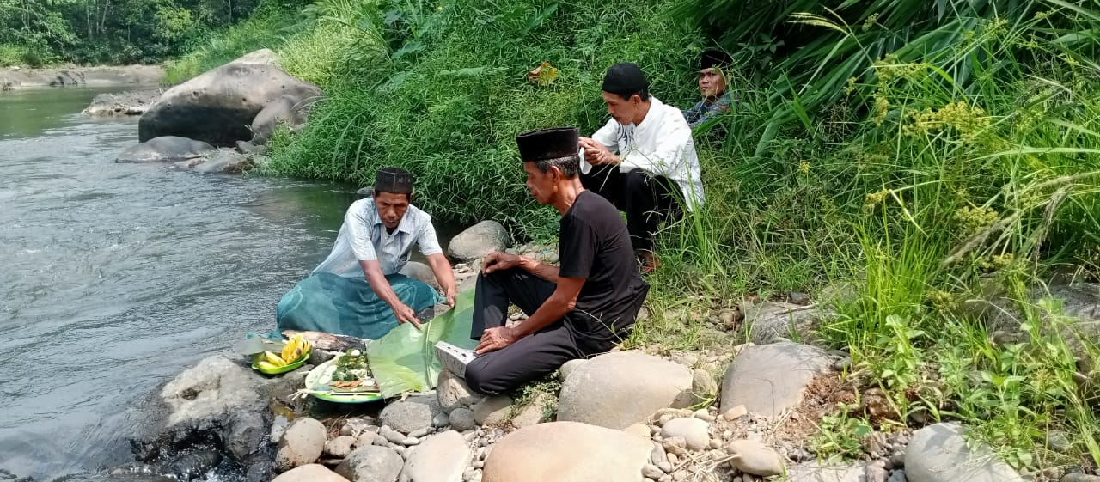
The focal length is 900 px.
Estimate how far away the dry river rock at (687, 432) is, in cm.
335.4
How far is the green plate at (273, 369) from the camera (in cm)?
503.9
